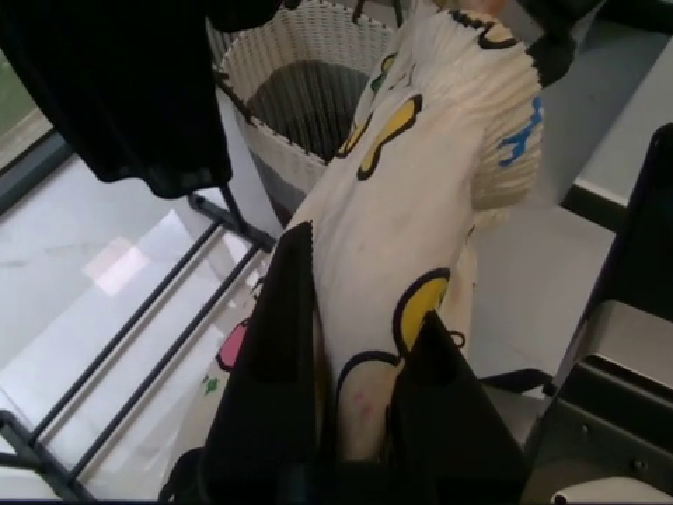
Please tell me whether the point at x=125, y=479 or the point at x=553, y=320 is farther from the camera.
Answer:
the point at x=553, y=320
How far does the point at x=548, y=208 lie from the point of view of this shot? I need it in cm. Round it.
Answer:
129 cm
How far does the camera sit from the point at x=53, y=268? I need it in cm. Round it.
Answer:
122 cm
For this image, determine the depth of the point at x=512, y=258. I need it in cm. Round it.
Answer:
122 cm
Give me the range from the camera to the point at x=131, y=316. I need it in cm. Round it.
Answer:
114 cm
